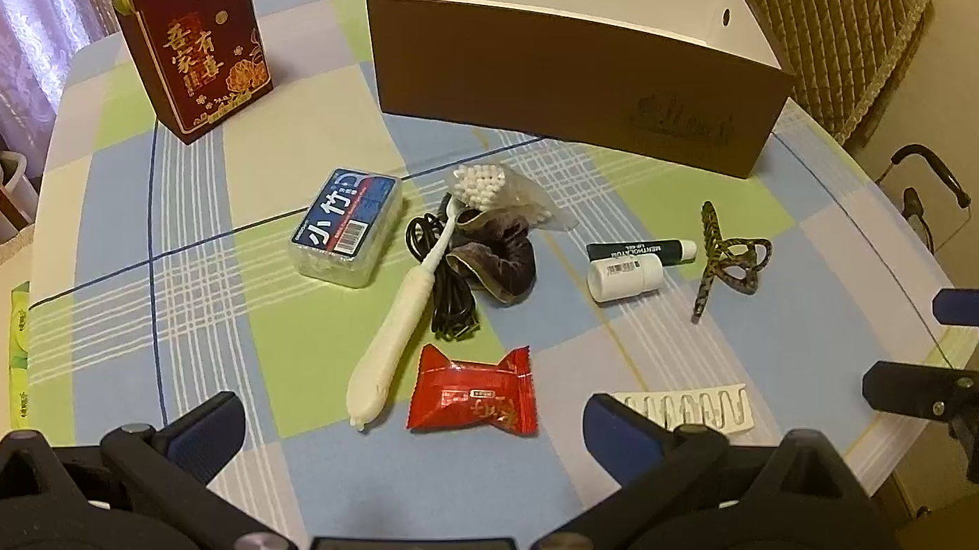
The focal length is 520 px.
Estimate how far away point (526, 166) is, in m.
0.408
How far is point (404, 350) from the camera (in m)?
0.305
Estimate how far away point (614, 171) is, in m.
0.402
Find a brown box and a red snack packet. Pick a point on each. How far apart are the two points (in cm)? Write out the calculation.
Brown box: pixel (533, 26), depth ≈ 34.0 cm
Red snack packet: pixel (455, 394), depth ≈ 27.6 cm
Difference across the image ≈ 25.2 cm
Depth difference = 34.0 − 27.6 = 6.4 cm
Distance = √(difference across the image² + depth difference²) = √(25.2² + 6.4²) = 26.0 cm
